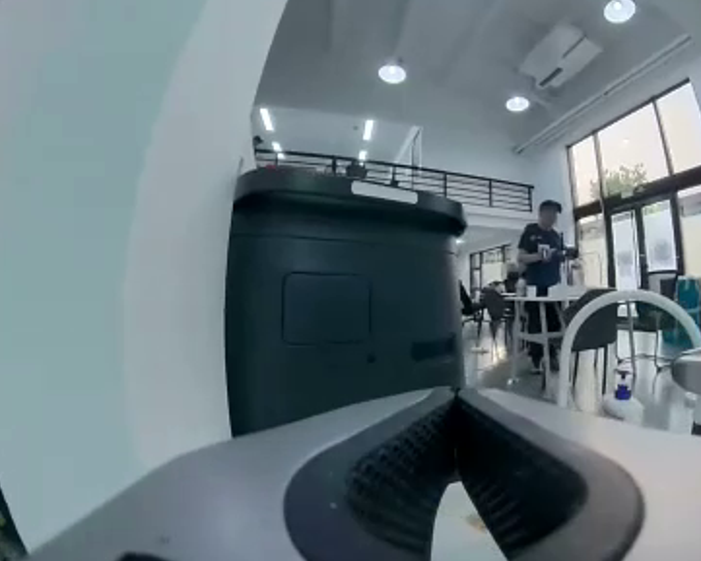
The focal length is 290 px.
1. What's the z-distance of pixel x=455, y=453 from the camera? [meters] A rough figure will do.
0.10 meters.
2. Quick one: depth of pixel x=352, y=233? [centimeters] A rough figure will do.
55 centimeters.
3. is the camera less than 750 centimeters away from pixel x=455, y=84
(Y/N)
Y.
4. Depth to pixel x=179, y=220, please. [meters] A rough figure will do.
0.29 meters.
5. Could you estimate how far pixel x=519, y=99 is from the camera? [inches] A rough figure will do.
179 inches.
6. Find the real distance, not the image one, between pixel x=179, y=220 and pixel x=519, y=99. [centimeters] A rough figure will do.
655 centimeters.
